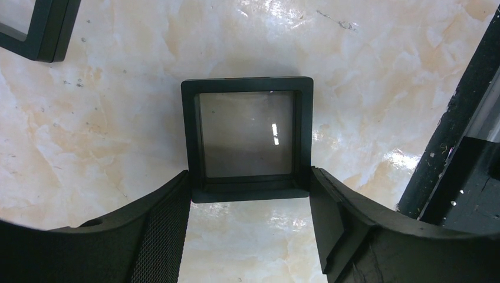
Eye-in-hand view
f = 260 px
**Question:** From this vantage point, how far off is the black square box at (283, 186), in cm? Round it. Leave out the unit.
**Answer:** 16

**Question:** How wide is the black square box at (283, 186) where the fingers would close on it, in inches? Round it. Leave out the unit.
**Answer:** 3

